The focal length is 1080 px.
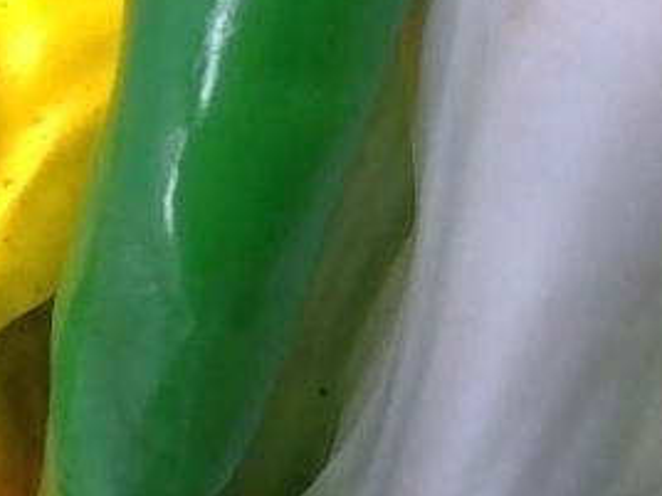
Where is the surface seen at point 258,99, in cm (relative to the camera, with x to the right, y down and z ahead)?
(-0.6, -1.2, 9.4)

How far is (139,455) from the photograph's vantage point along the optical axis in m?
0.107

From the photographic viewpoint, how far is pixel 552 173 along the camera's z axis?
0.098 m

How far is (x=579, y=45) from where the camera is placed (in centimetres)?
9.5

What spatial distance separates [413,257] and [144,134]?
3.1 cm

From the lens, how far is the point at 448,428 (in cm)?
10.7

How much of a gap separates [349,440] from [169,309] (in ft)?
0.094

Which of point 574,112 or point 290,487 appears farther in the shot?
point 290,487

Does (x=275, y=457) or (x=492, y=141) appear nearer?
(x=492, y=141)

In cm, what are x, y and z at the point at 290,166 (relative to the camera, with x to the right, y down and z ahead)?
(-0.3, -0.7, 9.7)

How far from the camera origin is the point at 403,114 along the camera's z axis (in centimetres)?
10.7

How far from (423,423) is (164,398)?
0.026 meters

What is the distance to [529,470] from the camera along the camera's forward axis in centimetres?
10.7

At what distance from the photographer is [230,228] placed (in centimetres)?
9.8

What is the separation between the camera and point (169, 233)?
0.323 ft

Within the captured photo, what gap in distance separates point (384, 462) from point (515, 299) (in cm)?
2.4

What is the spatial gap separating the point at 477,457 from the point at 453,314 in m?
0.015

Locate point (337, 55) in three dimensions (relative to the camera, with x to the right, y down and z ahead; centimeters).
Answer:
(0.1, -1.6, 9.4)

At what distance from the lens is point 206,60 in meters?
0.093
